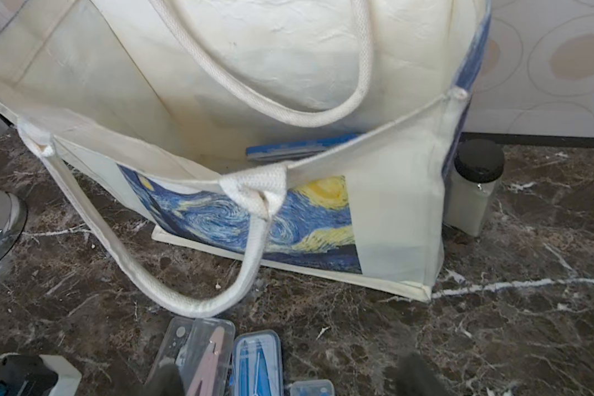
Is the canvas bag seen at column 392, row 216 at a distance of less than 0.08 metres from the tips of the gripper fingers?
No.

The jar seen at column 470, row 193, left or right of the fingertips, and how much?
0.179 metres to the right.

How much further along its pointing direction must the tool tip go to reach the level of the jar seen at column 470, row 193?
0.259 metres.

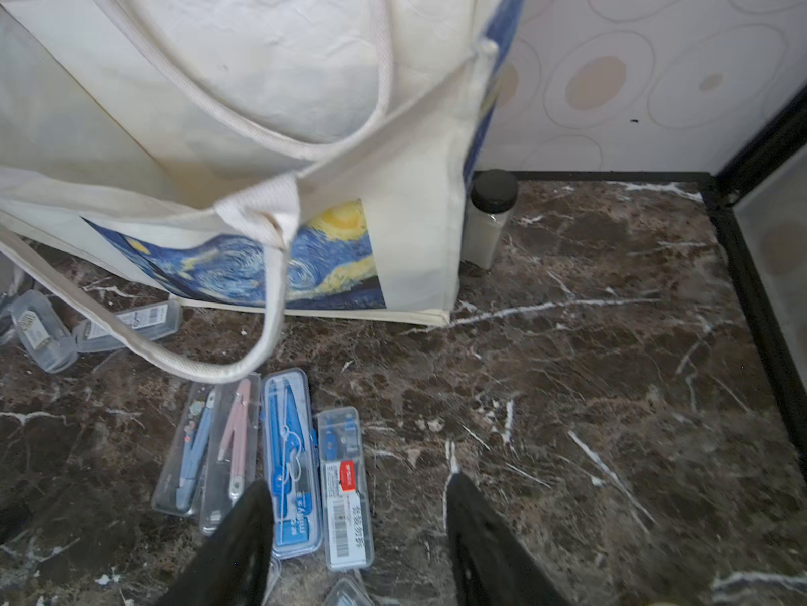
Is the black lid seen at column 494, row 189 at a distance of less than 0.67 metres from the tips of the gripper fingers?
Yes.

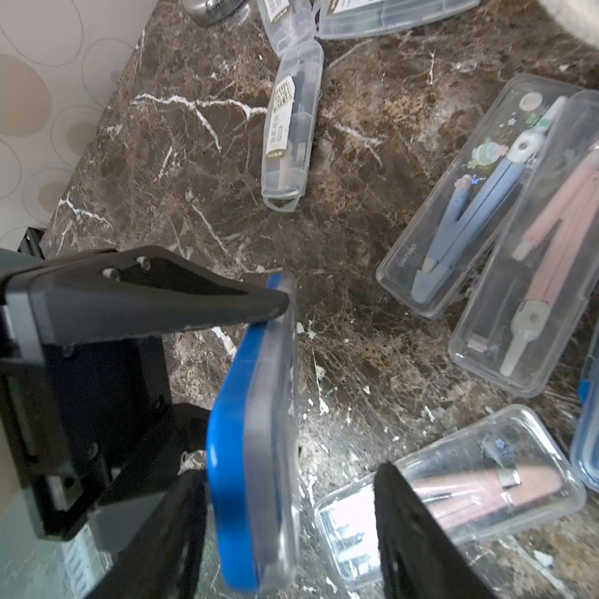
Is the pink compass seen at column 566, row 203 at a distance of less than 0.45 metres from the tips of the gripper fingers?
Yes.

